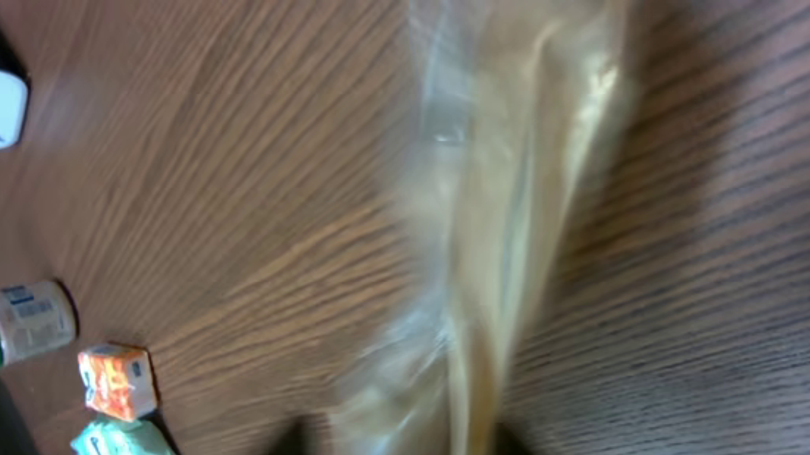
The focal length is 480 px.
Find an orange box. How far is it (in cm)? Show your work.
Location: (113, 364)
Opposite edges: (111, 346), (125, 421)
Apparent span = sqrt((125 - 111)**2 + (421 - 346)**2) = 76 px
Actual span ~ 6.2 cm
Depth = focal length * actual span / apparent span = 480 * 6.2 / 76 = 39.2 cm
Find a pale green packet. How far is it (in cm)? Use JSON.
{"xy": [118, 446], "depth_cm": 40.3}
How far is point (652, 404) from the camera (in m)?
0.18
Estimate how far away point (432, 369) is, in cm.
23.2
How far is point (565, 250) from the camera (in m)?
0.18
